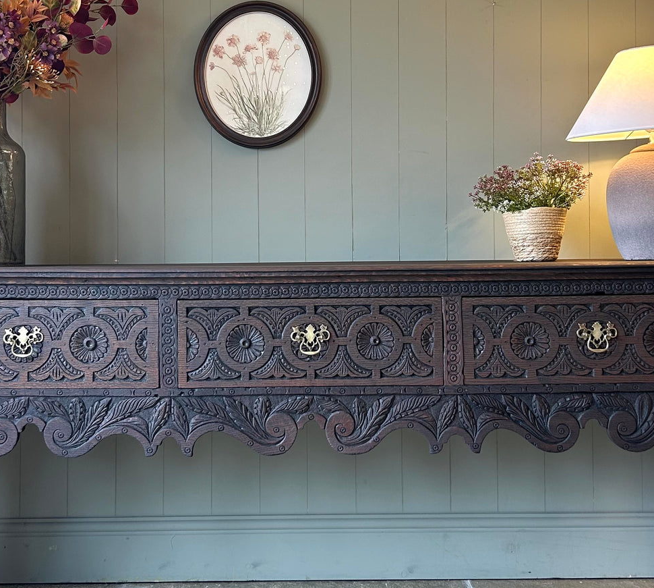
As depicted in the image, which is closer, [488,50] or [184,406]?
[184,406]

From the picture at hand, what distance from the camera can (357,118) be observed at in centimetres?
217

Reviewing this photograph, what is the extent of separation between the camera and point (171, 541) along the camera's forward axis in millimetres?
2111

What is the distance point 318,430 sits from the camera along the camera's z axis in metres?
2.13

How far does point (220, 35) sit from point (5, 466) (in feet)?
4.71

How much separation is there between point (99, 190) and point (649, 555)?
1.97m

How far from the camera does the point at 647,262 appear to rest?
1672 mm

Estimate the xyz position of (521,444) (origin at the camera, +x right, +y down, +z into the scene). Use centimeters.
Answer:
(59, 45, 217)

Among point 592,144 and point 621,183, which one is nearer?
point 621,183

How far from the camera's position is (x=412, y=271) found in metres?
1.66

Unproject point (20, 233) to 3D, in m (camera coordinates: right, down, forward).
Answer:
(-0.82, -0.16, 1.89)

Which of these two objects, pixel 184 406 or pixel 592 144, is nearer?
pixel 184 406

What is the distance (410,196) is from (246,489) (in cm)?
101

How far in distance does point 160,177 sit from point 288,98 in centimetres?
46

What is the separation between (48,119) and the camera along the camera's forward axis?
2138 mm

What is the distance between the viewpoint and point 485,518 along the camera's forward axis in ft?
7.03

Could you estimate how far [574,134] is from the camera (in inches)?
75.9

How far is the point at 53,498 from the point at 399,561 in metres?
1.04

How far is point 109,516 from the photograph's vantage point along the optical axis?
212cm

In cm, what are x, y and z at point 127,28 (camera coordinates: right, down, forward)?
(-60, -80, 214)

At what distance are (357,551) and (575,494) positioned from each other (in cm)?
68
